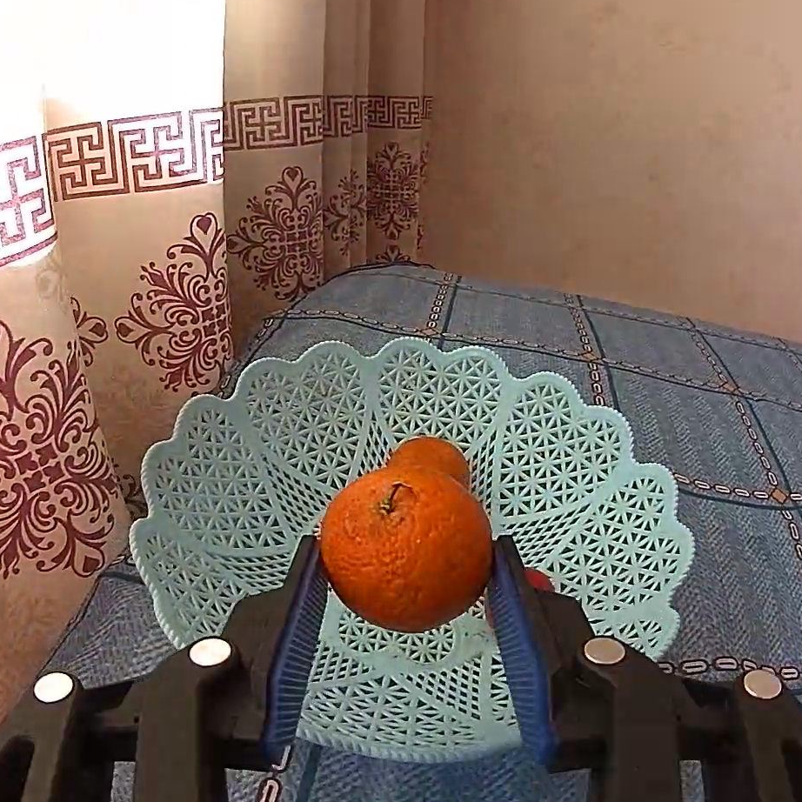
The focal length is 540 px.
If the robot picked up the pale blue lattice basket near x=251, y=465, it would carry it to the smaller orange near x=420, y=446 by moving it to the right in the frame.
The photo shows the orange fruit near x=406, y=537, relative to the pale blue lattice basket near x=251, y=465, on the right.
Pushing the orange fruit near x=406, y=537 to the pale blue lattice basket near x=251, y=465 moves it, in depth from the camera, farther
